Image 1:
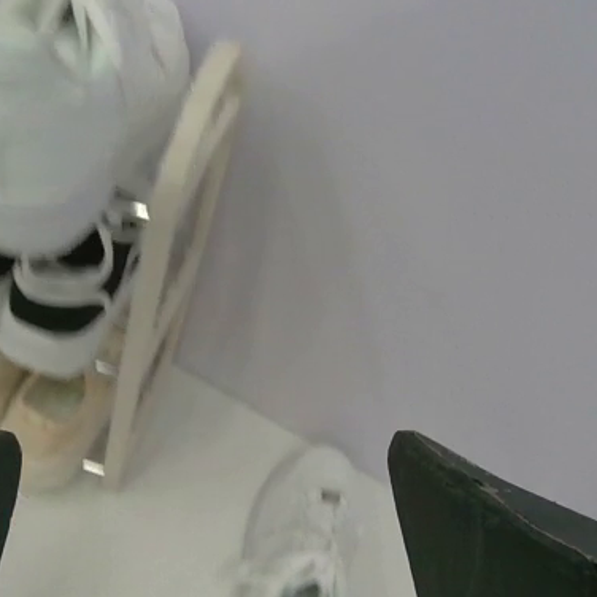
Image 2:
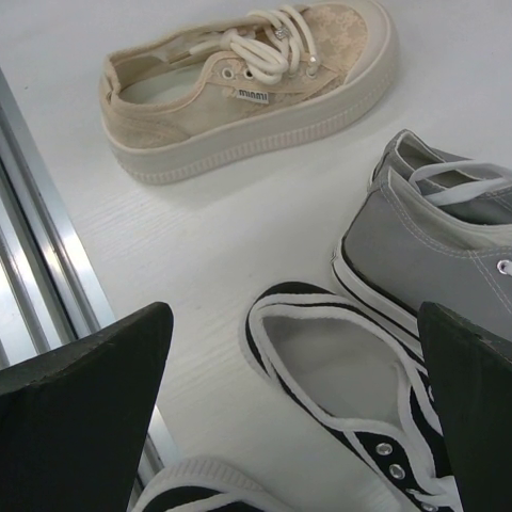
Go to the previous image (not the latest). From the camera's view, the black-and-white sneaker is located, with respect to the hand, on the left.
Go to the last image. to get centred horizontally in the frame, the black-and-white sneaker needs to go left.
